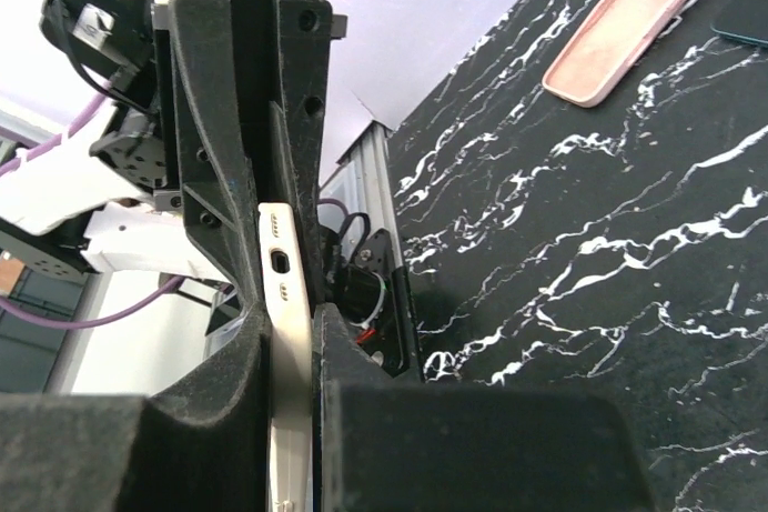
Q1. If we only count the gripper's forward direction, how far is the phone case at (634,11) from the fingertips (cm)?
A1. 33.4

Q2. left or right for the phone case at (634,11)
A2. right

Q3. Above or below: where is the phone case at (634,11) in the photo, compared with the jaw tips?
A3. above

